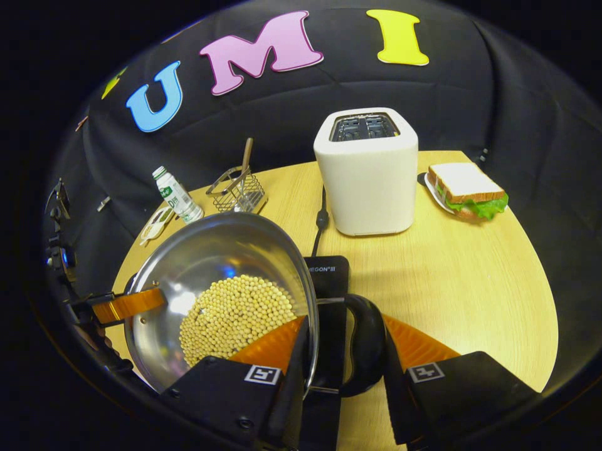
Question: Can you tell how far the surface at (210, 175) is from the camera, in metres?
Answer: Its depth is about 0.765 metres.

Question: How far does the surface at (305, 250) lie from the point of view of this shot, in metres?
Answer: It's about 0.322 metres away.

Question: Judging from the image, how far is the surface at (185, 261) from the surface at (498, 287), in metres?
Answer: It comes to 0.417 metres.

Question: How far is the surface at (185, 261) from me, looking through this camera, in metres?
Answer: Maybe 0.242 metres.

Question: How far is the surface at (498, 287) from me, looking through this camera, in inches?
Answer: It's roughly 5.8 inches from the lens.

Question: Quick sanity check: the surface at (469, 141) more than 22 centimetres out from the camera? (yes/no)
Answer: yes

